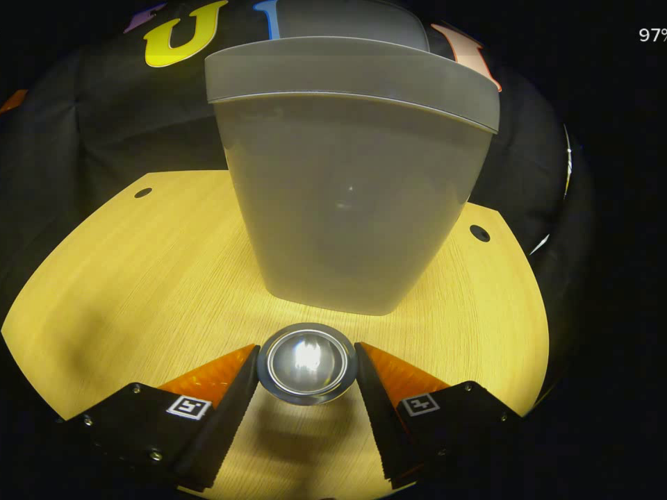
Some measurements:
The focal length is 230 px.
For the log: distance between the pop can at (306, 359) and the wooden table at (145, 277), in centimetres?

30.3 cm

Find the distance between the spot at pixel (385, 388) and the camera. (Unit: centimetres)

8.9 cm

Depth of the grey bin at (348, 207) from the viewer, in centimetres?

14.7 cm

